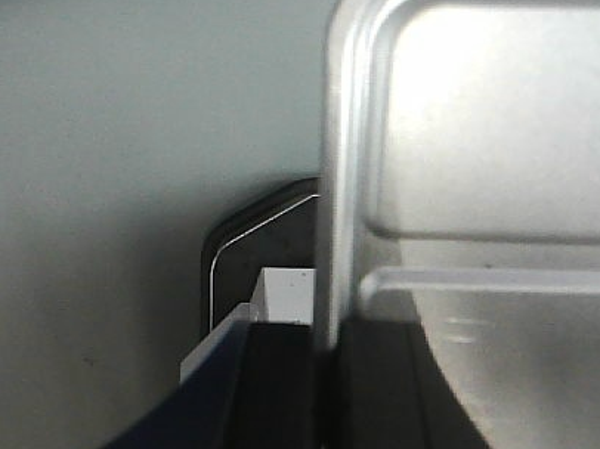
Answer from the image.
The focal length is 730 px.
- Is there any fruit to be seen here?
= No, there is no fruit in view.
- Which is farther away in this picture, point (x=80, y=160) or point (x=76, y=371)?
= point (x=76, y=371)
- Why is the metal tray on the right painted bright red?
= It isn't red; it's silver.
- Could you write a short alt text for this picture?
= A close view past dark gripper fingers shows a shiny divided metal surface beside a black-edged object on a pale grey-green background.
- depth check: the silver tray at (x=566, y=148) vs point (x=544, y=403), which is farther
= point (x=544, y=403)
